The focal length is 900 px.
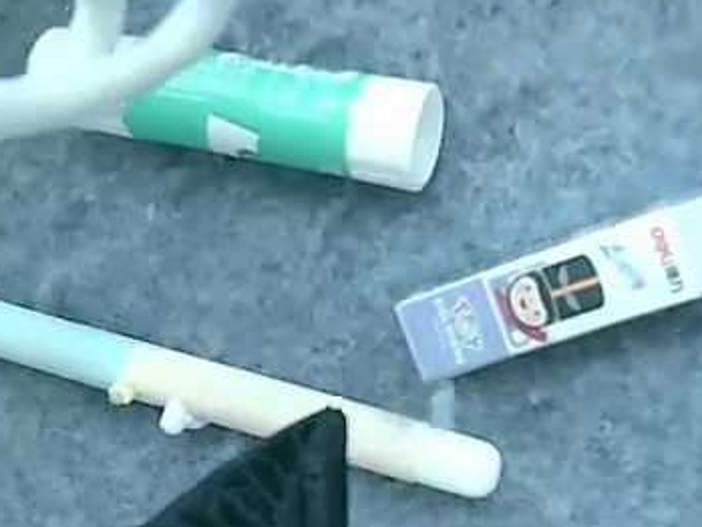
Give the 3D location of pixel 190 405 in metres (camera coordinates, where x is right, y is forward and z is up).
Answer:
(-0.033, 0.190, -0.029)

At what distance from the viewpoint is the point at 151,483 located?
20.7cm

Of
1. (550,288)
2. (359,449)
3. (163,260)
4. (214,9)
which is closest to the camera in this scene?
(214,9)

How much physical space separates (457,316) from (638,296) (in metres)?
0.03

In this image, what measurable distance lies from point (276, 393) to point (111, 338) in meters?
0.04

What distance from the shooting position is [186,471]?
0.669ft

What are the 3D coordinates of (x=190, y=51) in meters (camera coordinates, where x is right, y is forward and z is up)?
(-0.019, 0.111, 0.026)

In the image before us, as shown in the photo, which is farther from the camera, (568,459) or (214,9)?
(568,459)

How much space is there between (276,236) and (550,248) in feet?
0.20

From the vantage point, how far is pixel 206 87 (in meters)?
0.17

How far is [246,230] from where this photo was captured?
19.3 centimetres

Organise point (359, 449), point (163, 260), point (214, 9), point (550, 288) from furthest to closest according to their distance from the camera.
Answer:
point (163, 260) → point (359, 449) → point (550, 288) → point (214, 9)

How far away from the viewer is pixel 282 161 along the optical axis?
17.4 cm

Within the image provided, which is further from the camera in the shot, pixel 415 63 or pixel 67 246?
pixel 67 246

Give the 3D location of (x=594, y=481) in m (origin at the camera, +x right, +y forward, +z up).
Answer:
(0.047, 0.171, -0.042)

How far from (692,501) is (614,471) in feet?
0.05

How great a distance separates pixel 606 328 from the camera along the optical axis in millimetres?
167

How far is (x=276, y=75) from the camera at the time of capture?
0.17m

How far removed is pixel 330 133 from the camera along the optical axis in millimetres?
165

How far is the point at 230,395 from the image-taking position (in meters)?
0.19

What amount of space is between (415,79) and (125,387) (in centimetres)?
8.8

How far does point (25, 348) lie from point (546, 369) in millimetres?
114

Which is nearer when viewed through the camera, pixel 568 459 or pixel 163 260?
pixel 568 459
